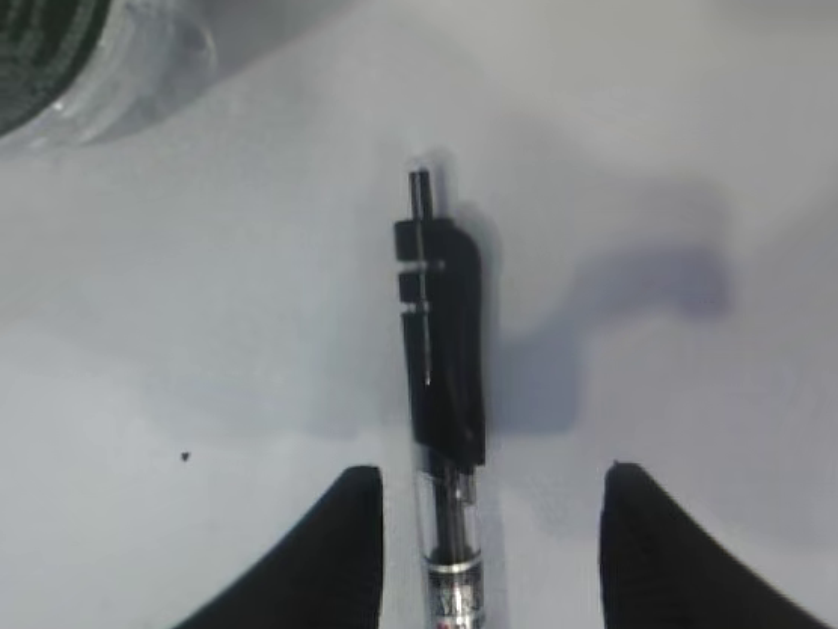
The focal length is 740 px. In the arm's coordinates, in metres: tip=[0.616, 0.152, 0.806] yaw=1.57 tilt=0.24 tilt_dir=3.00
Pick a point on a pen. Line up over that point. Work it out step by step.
Pen: at (439, 257)
Going straight down, the gripper lands at: (486, 464)
Error right in the image ≈ -0.010 m
Error up in the image ≈ 0.041 m
Image right, in the arm's axes = (cos(yaw), sin(yaw)) = (cos(1.57), sin(1.57)) = (0.001, 1.000)
Image up, in the arm's axes = (-sin(yaw), cos(yaw)) = (-1.000, 0.001)
Move = error right × image right + error up × image up = -0.010 × (0.001, 1.000) + 0.041 × (-1.000, 0.001) = (-0.041, -0.010) m
Goal = tip + move = (0.616, 0.152) + (-0.041, -0.010) = (0.575, 0.142) m
Length of the move = √((-0.041)² + (-0.010)²) = 0.042 m
Lined up before moving (within 0.02 m)? 0.042 ≥ 0.02, so no
